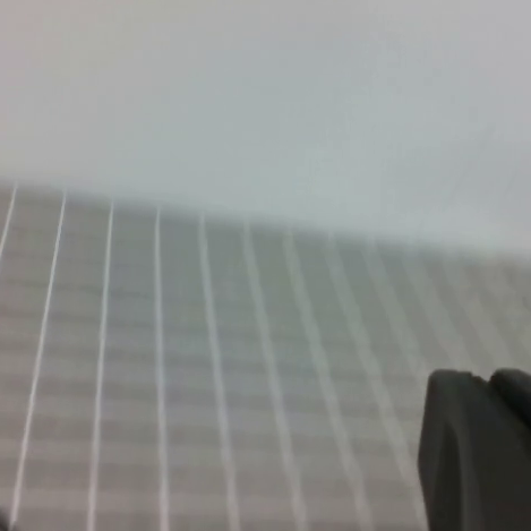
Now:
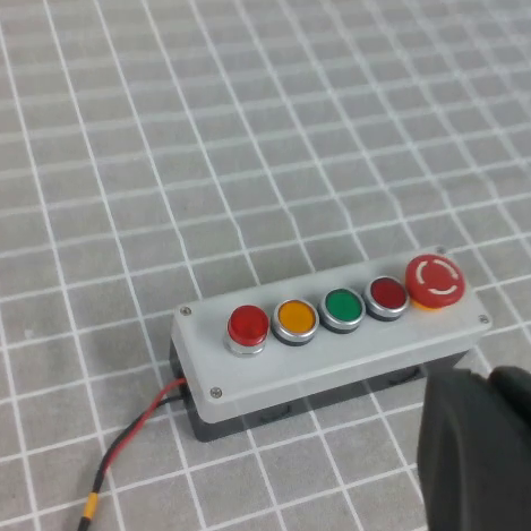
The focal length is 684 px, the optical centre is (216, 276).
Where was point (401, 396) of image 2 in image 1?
out of view
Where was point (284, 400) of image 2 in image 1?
out of view
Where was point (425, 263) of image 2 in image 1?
out of view
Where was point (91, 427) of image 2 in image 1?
out of view
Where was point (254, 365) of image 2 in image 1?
out of view
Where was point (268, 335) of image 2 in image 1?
out of view
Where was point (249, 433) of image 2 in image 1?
out of view
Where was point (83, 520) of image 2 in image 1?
out of view
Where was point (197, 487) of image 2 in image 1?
out of view
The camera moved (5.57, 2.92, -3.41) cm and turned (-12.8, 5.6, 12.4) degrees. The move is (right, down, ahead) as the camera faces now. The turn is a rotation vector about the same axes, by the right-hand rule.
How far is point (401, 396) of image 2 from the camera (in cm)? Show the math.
In image 1: out of view, so can't triangulate
Depth ≈ 49.4 cm
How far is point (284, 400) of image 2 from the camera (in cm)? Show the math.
In image 1: out of view, so can't triangulate
Depth ≈ 42.7 cm
